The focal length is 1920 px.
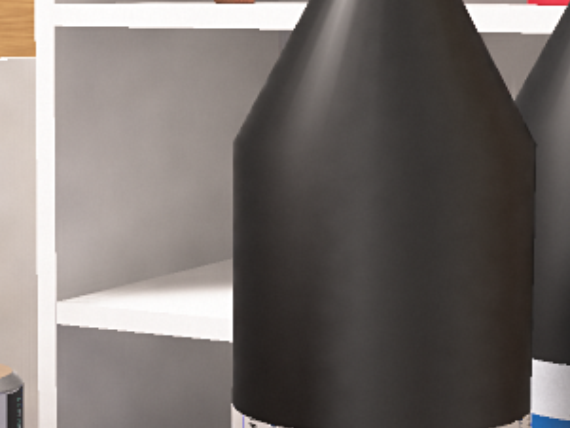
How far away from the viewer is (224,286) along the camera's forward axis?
88.8 centimetres

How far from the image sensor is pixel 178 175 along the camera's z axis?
0.929m

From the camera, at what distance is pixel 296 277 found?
52.7cm

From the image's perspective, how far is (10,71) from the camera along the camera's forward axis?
1.446 meters

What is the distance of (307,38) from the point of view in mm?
539

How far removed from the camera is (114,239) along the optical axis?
0.880m

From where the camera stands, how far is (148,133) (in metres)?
0.902

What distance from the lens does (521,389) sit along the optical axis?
1.793ft

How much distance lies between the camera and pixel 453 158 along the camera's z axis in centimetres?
51.9
